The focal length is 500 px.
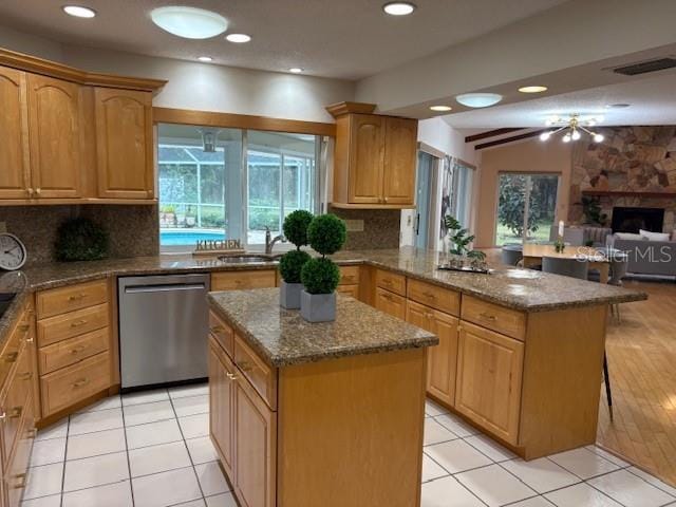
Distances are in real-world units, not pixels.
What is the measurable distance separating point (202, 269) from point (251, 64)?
1.69 meters

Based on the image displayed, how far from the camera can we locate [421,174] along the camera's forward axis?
260 inches

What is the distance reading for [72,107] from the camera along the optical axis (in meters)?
3.27

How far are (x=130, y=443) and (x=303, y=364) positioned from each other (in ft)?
5.43

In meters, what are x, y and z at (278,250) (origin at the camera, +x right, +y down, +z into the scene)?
(-0.55, -0.02, 4.54)

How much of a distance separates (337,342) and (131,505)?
1327 millimetres

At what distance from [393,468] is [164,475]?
1255mm

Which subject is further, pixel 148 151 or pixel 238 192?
pixel 238 192

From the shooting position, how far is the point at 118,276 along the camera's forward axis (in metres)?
3.29

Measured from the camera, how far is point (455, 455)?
9.12 feet

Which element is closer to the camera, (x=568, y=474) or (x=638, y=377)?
(x=568, y=474)

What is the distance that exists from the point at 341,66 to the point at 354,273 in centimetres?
166

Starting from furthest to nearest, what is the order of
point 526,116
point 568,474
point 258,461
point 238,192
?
point 526,116 > point 238,192 > point 568,474 > point 258,461

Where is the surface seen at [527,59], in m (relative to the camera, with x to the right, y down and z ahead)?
(1.04, -1.06, 2.72)

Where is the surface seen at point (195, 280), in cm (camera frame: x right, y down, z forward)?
(-101, 19, 352)

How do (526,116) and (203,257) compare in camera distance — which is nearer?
(203,257)

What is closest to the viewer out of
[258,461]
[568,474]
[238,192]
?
[258,461]

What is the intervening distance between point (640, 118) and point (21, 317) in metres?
7.07

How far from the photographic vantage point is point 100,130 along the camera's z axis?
342cm

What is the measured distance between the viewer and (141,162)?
3.58 m

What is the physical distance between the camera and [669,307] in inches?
261

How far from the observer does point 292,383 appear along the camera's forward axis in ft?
5.71

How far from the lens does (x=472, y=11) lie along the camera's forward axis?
2.61 meters
